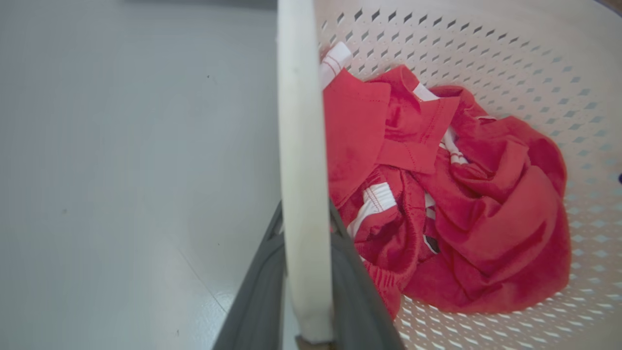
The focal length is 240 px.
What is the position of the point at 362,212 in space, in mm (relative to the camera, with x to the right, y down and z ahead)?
(36, 18, 167)

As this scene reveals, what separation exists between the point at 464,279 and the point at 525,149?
0.353ft

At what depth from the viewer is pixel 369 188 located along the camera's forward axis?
0.167 m

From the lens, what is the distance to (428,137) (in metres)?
0.180

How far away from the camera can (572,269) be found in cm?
16.0

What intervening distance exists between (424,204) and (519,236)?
66 mm

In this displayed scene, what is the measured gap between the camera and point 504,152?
0.569 ft

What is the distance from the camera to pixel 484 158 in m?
0.185

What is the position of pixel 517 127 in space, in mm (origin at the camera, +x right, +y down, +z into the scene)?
(173, -50, 193)

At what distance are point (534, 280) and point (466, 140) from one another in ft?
0.372

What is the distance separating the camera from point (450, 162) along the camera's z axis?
0.192m

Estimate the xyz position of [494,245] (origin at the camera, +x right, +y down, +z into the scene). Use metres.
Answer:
(0.131, 0.042, 0.166)

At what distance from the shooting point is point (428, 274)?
184 mm

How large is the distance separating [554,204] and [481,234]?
5.9cm

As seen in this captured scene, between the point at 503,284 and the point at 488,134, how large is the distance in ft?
0.374

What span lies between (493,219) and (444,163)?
0.054 metres

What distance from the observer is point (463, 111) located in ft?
0.633

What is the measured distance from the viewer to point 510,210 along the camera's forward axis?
0.537 ft
